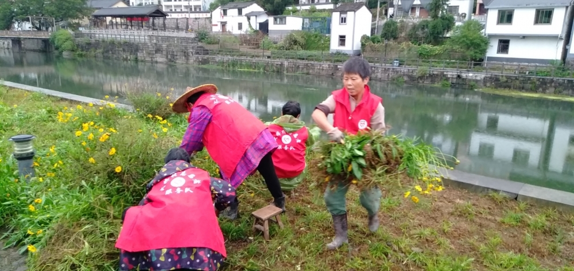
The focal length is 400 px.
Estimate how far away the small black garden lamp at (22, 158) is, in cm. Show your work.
Edges: (22, 134), (21, 177)
Actual size ≈ 33.1 cm
Size in pixels = √((22 − 21)² + (177 − 134)²) = 43 px
Distance from the camera = focal length × actual size ÷ size in pixels = 400 × 33.1 ÷ 43 = 307.9 cm
